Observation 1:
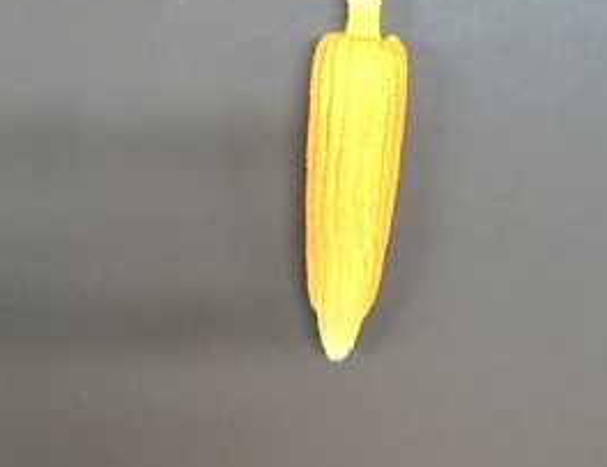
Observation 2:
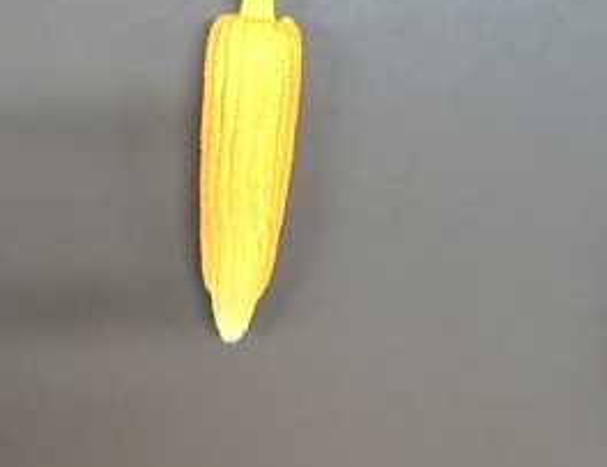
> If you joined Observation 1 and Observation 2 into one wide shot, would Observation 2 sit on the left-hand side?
no
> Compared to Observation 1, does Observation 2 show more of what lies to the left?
no
